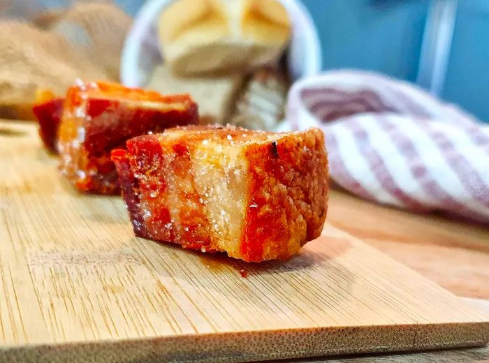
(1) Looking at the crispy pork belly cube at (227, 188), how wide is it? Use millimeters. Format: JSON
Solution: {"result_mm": 35}
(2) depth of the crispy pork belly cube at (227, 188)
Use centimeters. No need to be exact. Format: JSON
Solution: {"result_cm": 22}
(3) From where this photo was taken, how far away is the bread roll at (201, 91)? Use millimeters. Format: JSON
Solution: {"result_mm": 428}
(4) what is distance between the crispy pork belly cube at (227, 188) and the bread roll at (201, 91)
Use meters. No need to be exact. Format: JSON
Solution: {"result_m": 0.21}
